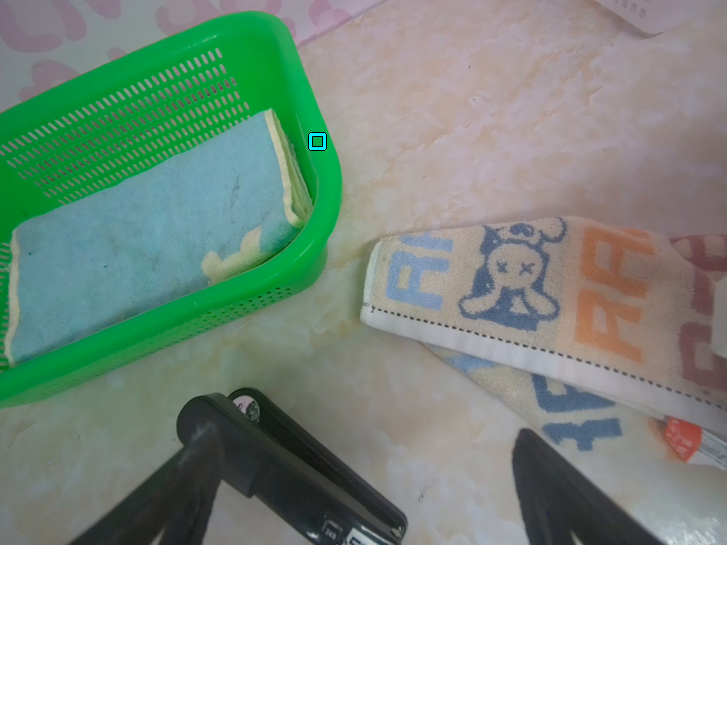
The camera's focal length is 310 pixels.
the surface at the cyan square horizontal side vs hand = left
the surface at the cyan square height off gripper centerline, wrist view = up: 3 in
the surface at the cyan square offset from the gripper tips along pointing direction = 6 in
